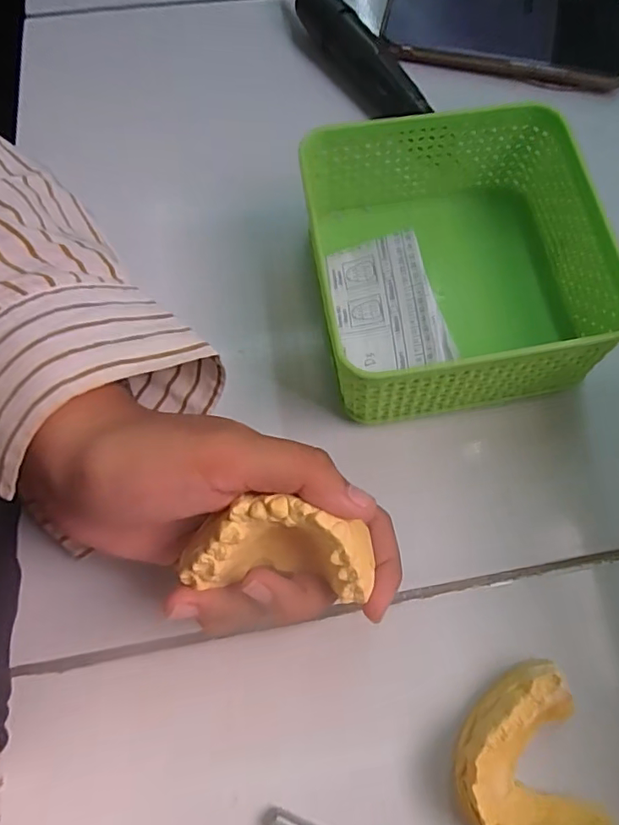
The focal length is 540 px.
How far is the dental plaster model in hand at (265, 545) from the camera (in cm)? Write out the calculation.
Edges: (182, 553), (375, 572)
Real size ≈ 7.0 cm
Size in pixels = √((375 − 182)² + (572 − 553)²) = 194 px
Distance = focal length × real size / size in pixels = 540 × 7.0 / 194 = 19.5 cm
